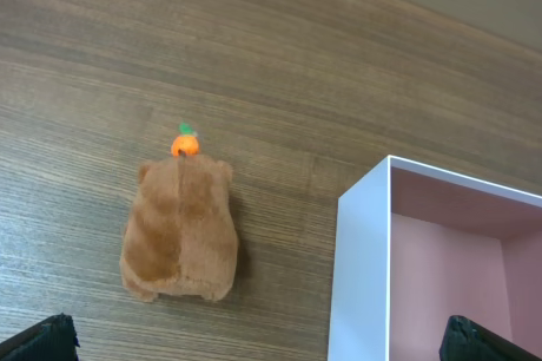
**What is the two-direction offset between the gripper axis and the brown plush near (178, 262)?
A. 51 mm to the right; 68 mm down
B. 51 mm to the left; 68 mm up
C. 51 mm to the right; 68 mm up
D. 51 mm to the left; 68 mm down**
D

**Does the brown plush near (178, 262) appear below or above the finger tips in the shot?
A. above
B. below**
A

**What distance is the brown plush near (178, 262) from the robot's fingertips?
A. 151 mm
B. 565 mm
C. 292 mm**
A

